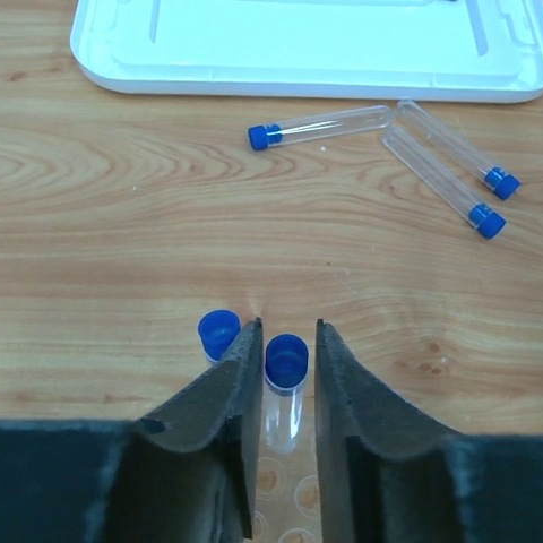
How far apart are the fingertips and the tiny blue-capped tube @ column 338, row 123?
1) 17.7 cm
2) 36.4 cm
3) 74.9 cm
1)
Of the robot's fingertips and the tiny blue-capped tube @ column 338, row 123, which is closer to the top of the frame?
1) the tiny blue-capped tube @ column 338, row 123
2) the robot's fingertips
1)
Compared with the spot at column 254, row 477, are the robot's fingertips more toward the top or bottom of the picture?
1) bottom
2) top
2)
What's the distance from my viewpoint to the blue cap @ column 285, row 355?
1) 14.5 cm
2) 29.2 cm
1)
